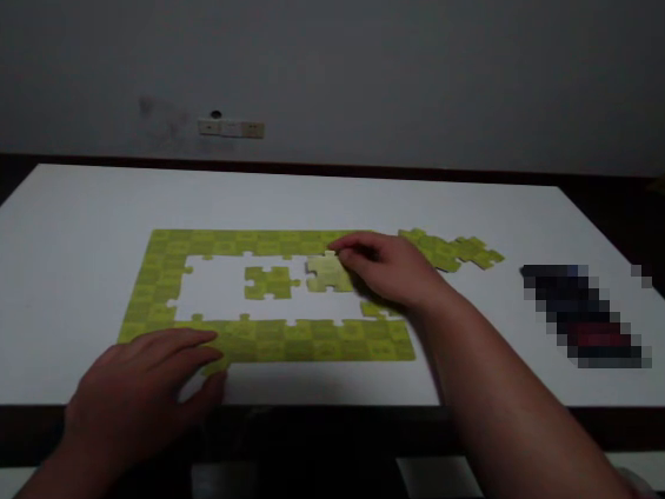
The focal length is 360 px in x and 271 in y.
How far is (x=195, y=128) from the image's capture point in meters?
1.28

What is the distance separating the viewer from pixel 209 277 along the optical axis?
0.43 metres

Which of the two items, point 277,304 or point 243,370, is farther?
point 277,304

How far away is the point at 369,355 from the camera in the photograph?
398mm

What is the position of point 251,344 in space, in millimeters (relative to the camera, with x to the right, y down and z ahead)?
(-87, 132, 380)

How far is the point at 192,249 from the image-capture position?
454 mm

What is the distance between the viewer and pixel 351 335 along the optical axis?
0.41m

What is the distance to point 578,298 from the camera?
0.48 m

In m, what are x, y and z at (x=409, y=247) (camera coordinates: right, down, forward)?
(0.081, -0.004, 0.418)

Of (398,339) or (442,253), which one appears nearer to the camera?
(398,339)

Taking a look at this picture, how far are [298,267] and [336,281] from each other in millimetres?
55

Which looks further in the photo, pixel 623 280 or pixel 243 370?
pixel 623 280

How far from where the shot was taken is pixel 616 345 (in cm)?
46.1

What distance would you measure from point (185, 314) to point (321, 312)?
0.15 m

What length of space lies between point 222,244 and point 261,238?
54 mm

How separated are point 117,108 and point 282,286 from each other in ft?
4.06

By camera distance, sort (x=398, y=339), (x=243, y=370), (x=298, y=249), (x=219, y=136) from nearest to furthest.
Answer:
(x=243, y=370)
(x=398, y=339)
(x=298, y=249)
(x=219, y=136)

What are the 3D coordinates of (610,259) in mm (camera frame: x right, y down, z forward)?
(362, 17, 541)

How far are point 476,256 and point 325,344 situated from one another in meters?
0.27

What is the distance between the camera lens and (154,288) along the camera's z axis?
0.41m

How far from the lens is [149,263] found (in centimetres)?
42.6

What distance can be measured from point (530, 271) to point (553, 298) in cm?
5.0

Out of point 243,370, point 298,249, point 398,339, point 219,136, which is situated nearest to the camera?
point 243,370
